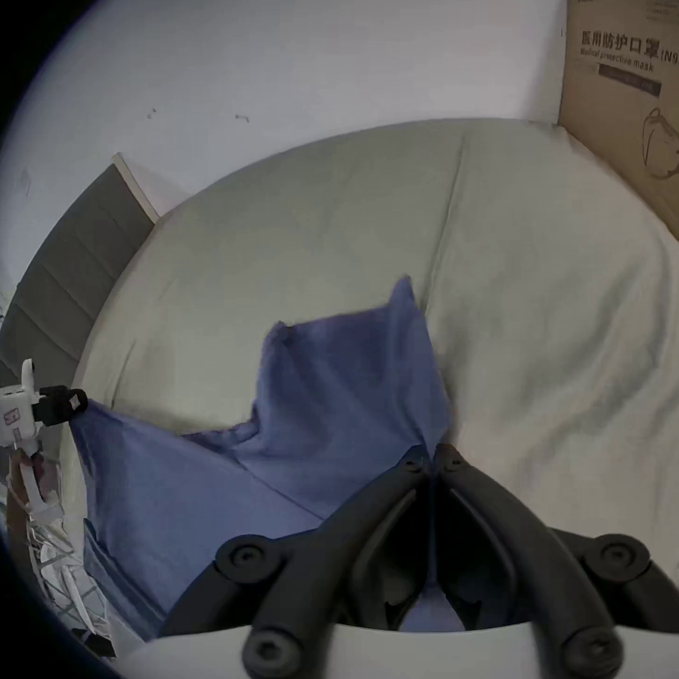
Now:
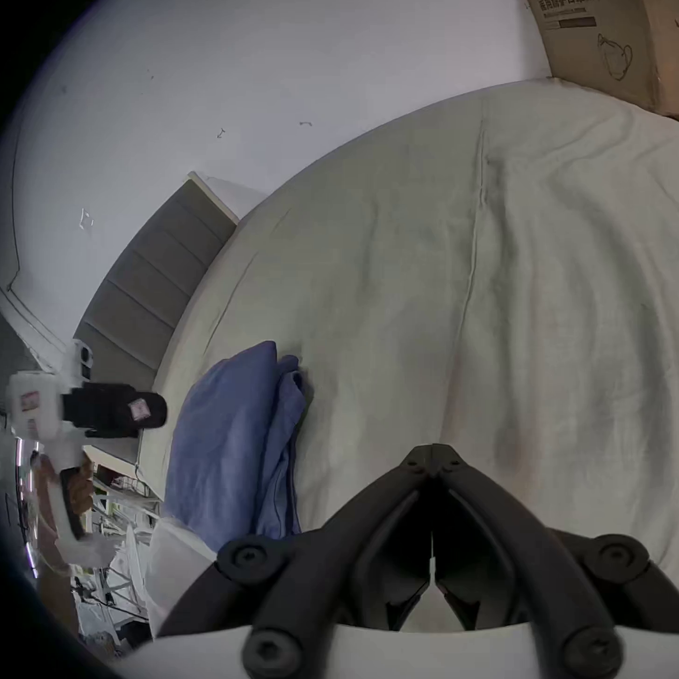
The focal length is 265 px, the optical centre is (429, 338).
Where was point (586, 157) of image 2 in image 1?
[588, 414]
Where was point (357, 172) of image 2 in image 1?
[257, 246]
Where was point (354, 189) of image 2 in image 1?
[240, 297]
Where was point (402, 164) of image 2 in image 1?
[308, 276]
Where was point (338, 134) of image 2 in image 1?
[278, 138]
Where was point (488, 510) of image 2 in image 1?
on the gripper
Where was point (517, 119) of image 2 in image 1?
[504, 226]
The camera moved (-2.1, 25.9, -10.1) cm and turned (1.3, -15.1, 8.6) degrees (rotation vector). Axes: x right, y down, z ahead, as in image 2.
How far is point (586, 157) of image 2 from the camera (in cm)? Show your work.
In image 1: (588, 414)
Lens distortion: too large to triangulate
Depth ≈ 23.5 cm
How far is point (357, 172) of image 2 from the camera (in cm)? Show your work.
In image 1: (257, 246)
Lens distortion: too large to triangulate
Depth ≈ 48.0 cm
